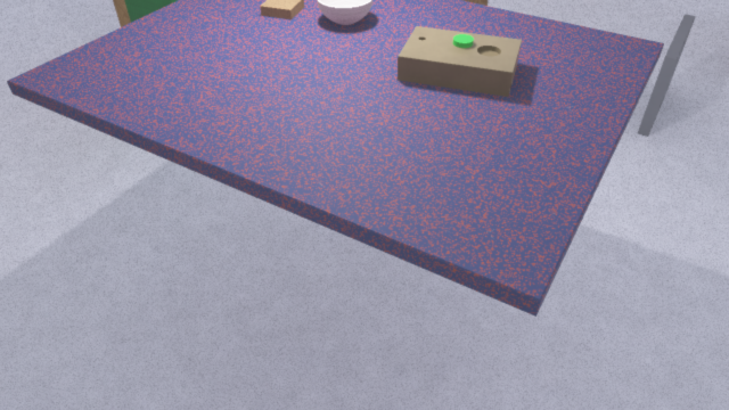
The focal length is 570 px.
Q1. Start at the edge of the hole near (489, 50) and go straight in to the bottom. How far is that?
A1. about 1.0 centimeters

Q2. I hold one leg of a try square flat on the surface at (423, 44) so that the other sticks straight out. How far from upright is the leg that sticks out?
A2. about 1 deg

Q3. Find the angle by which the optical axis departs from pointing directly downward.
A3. about 49 deg

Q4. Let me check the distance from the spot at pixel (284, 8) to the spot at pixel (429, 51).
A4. about 38.1 centimeters

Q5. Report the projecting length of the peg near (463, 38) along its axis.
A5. about 1.0 centimeters

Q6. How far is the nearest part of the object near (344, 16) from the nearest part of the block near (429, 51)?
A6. about 13.4 centimeters

